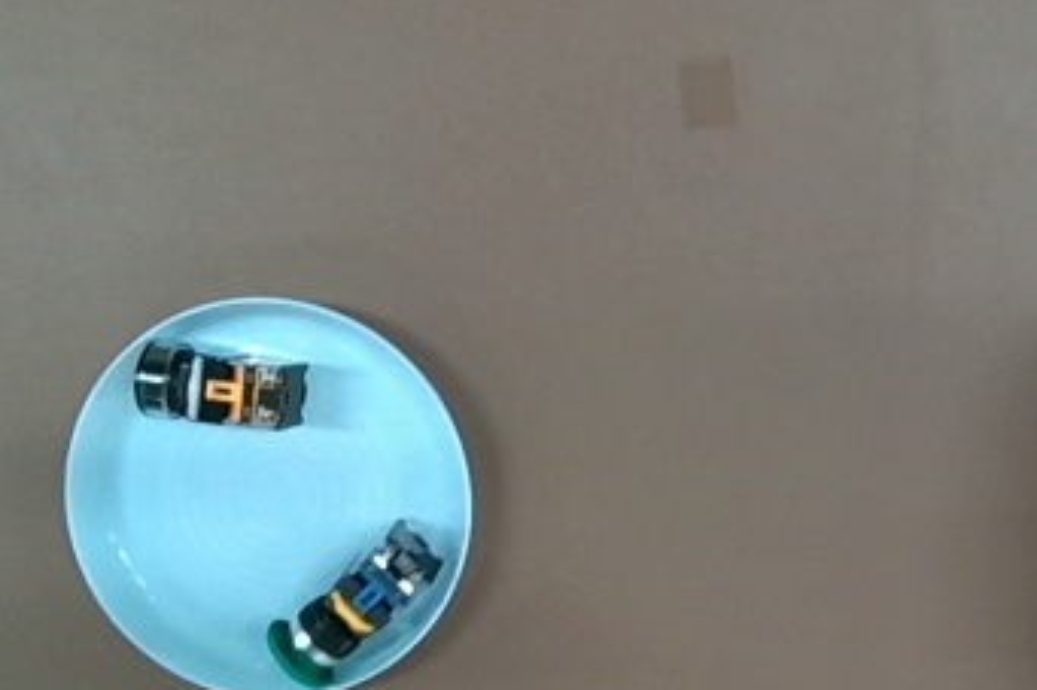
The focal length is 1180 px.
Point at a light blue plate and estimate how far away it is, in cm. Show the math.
Location: (211, 530)
Edges: (65, 498), (469, 498)
Size in pixels = 469 - 65 = 404 px
Actual size: about 18.6 cm
Distance = focal length * actual size / size in pixels = 1180 * 18.6 / 404 = 54.3 cm
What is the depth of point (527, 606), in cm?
55.4
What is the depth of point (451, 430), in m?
0.525
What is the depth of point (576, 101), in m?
0.523
